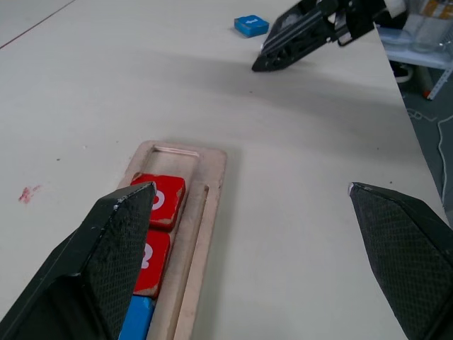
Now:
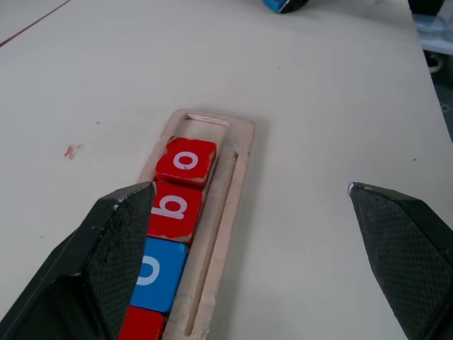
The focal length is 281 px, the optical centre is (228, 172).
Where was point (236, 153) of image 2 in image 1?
[206, 187]
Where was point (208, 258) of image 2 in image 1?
[177, 311]
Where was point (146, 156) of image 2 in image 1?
hidden
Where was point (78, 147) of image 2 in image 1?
[35, 189]
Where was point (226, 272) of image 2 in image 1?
[196, 326]
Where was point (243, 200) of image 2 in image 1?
[215, 240]
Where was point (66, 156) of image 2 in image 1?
[20, 199]
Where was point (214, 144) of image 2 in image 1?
[182, 179]
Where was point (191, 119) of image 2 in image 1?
[159, 151]
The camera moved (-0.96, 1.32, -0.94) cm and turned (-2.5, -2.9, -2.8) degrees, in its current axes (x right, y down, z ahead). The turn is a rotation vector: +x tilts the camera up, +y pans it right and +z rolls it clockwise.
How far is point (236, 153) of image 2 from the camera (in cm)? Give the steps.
In image 1: (206, 187)
Lens distortion: small
Without the rotation = (206, 187) rotated by (2.5, 2.9, 2.8) degrees = (220, 174)
Disparity in y = 174 − 153 = 21 px
Pixels from centre = 174 − 172 = 2 px
Depth = (focal length × move down − pixels from centre × move ahead) ÷ disparity = (281 × 1.32 − 2 × (-0.94)) ÷ 21 = (370.92 − (-1.88)) ÷ 21 = 372.8 ÷ 21 = 17.8 cm
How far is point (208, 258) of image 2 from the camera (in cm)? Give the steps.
In image 1: (177, 311)
Lens distortion: small
Without the rotation = (177, 311) rotated by (2.5, 2.9, 2.8) degrees = (186, 293)
Disparity in y = 293 − 258 = 35 px
Pixels from centre = 293 − 172 = 121 px
Depth = (focal length × move down − pixels from centre × move ahead) ÷ disparity = (281 × 1.32 − 121 × (-0.94)) ÷ 35 = (370.92 − (-113.74)) ÷ 35 = 484.66 ÷ 35 = 13.8 cm
